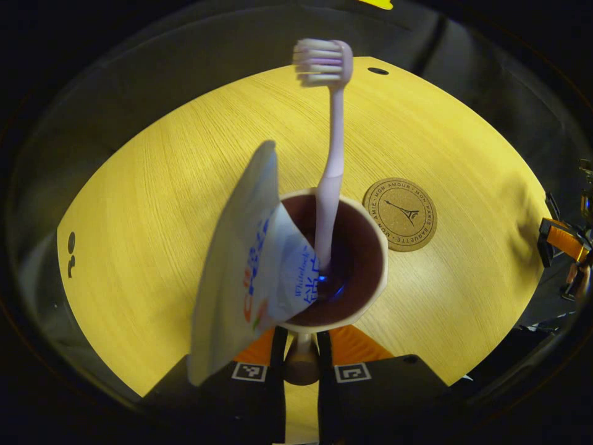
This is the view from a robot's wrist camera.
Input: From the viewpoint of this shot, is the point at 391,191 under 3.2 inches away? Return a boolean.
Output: False
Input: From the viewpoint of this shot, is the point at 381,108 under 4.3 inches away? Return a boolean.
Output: False
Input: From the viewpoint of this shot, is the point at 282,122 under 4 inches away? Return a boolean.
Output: False
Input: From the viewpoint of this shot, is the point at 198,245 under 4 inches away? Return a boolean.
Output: False
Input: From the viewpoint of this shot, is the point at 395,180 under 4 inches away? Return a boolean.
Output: False
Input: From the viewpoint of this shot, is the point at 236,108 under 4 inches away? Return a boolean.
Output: False
